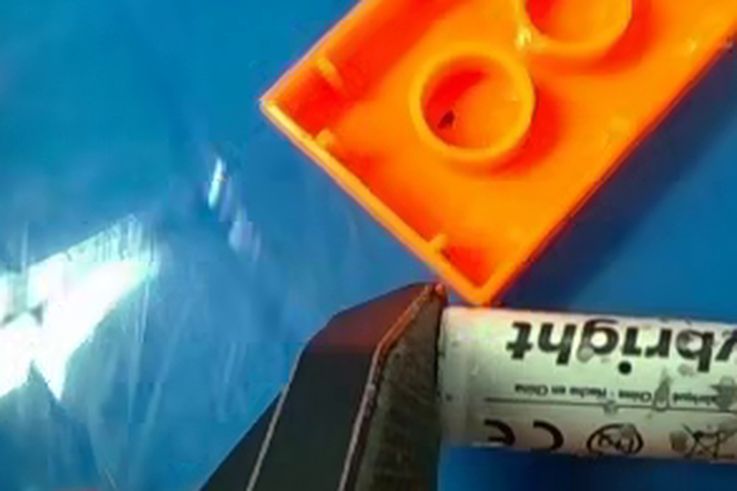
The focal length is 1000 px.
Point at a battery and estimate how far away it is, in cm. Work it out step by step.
Position in the image: (534, 383)
Edges: (677, 460), (684, 321)
Size in pixels = √((684 − 677)² + (460 − 321)²) = 139 px
Actual size ≈ 1.3 cm
Distance from the camera = focal length × actual size / size in pixels = 1000 × 1.3 / 139 = 9.4 cm
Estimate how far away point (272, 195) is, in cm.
11.7
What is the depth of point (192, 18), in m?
0.12
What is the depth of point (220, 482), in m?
0.07
